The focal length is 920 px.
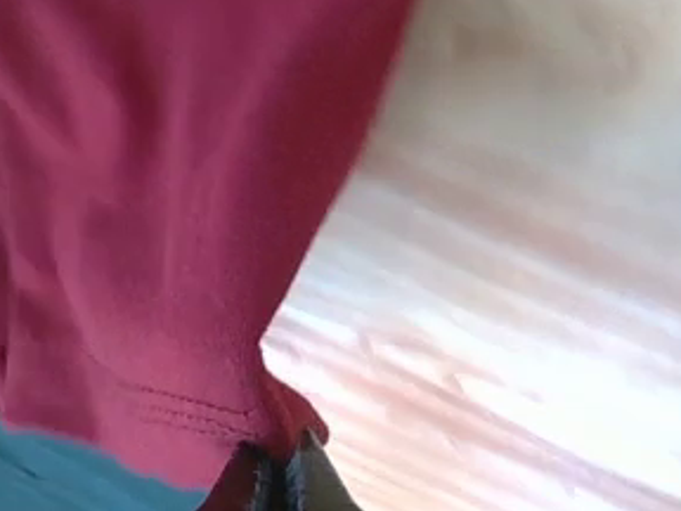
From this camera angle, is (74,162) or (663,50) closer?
(663,50)

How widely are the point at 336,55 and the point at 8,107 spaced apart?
0.095 m

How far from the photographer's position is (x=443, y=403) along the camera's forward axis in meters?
0.236

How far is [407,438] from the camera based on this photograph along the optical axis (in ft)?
0.817

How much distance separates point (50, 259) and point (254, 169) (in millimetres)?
86

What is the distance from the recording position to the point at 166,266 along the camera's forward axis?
0.212 meters

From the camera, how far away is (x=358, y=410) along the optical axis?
9.89 inches

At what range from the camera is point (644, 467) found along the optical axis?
220 mm

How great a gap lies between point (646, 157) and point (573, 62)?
23 mm

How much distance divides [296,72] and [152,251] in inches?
2.50

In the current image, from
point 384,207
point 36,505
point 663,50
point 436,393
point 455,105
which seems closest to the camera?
point 663,50

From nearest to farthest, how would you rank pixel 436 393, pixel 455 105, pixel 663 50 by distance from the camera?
1. pixel 663 50
2. pixel 455 105
3. pixel 436 393

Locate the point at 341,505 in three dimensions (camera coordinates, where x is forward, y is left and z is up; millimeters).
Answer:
(106, 0, -29)

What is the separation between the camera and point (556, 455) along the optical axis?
23.0 centimetres

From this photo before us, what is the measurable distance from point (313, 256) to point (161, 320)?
1.60 inches

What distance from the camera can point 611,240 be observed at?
189mm

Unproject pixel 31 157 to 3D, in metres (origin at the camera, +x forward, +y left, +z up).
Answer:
(0.229, 0.078, 0.025)

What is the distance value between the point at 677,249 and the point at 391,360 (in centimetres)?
7.9

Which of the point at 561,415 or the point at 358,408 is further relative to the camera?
the point at 358,408

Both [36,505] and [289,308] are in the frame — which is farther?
[36,505]

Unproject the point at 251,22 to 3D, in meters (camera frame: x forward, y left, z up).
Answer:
(0.180, 0.017, 0.045)

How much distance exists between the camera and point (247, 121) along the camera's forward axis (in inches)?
7.14

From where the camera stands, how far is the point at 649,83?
16.8cm
